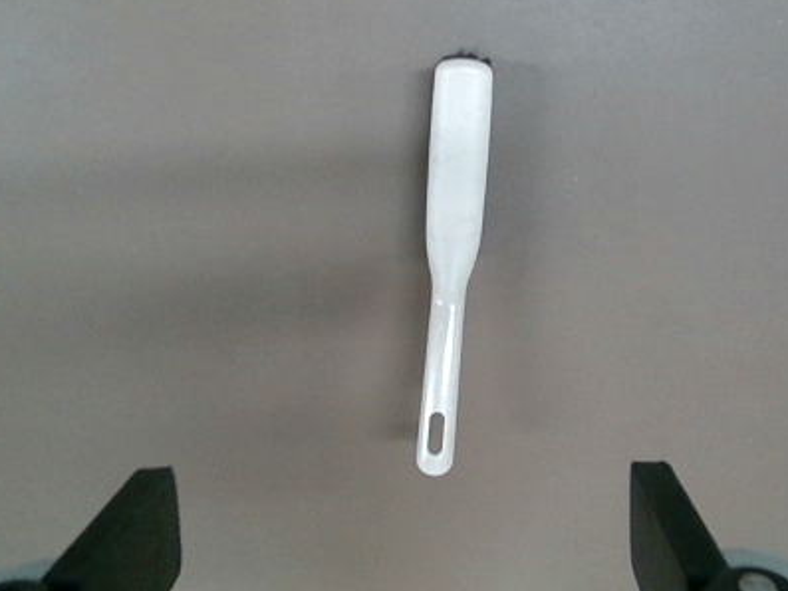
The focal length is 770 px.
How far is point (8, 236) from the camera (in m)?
0.576
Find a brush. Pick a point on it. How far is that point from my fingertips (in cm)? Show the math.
Where the fingertips would meet: pixel (404, 476), depth: about 16.4 cm
Brush: pixel (455, 240), depth: about 51.6 cm
Ahead = object depth - fingertip depth = 51.6 - 16.4 = 35.2 cm
Right of the fingertips: about 1.1 cm
Down from the fingertips: about -3.1 cm
Distance = sqrt(ahead^2 + right^2 + down^2) = sqrt(35.2^2 + 1.1^2 + (-3.1)^2) = 35.4 cm
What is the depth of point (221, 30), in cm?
54.4
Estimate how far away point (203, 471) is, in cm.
60.6
